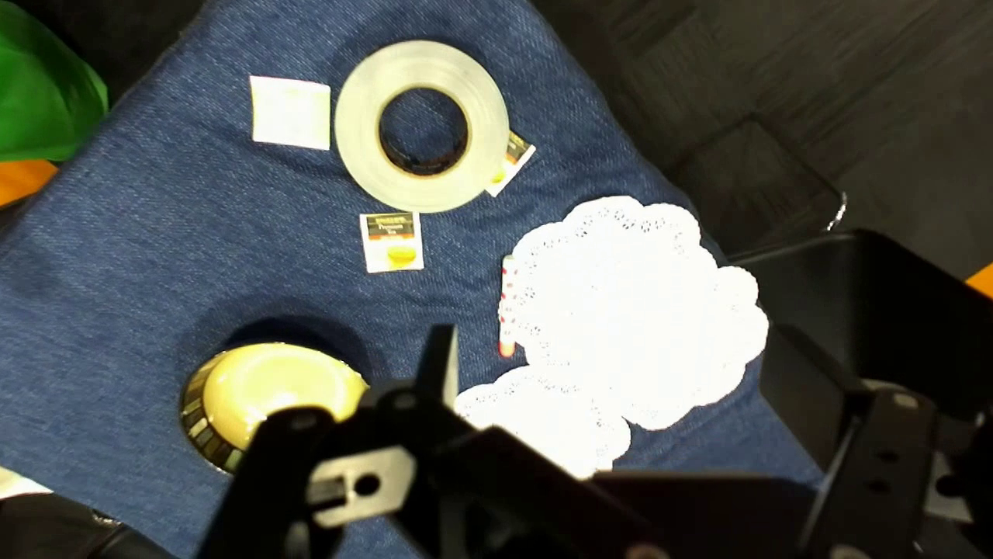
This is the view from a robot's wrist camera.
**Measured side to side, is the doily larger than 10 centimetres? Return a boolean.**
true

**distance camera the cloth
(Unit: centimetres) A rough figure will do.**
It's 54 centimetres away.

